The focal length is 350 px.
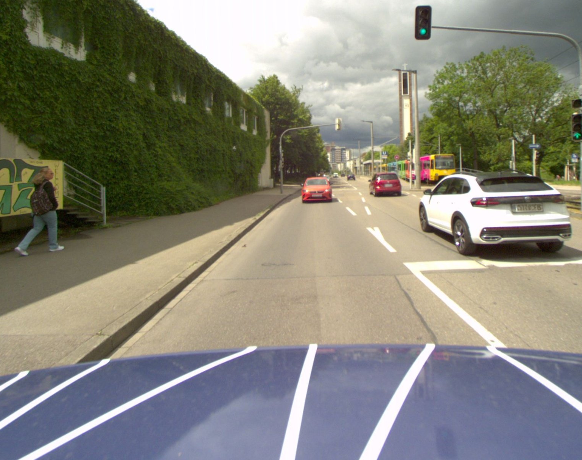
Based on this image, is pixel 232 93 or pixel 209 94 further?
pixel 232 93

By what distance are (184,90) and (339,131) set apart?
14363 mm

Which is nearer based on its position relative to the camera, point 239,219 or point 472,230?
point 472,230

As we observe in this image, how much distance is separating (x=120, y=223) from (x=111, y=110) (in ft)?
13.0

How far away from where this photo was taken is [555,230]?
4610mm

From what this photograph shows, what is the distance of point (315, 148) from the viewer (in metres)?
58.4

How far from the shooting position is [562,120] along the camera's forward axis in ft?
140

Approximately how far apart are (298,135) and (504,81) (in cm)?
2765

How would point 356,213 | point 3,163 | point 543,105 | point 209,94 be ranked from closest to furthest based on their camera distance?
point 3,163 < point 356,213 < point 209,94 < point 543,105

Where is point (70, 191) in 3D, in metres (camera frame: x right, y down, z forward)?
(-6.65, -1.22, 10.95)

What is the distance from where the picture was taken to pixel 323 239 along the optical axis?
925 centimetres

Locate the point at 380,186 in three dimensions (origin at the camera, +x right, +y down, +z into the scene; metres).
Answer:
(5.48, -2.65, 20.43)

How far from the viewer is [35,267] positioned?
6.86 metres

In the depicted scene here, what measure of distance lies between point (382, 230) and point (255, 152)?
2151 cm

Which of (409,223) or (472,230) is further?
(409,223)

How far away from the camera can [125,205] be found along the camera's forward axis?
44.5ft

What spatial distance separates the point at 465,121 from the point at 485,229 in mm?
46874

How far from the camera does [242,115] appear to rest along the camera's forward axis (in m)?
26.5

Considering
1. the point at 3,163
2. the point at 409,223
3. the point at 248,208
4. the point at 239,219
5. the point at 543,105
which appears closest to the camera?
the point at 3,163

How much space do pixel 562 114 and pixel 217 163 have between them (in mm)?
43146

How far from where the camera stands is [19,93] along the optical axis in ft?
28.6

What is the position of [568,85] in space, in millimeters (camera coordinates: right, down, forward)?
(35833, -18266, 39751)

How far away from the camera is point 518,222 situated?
15.1 ft
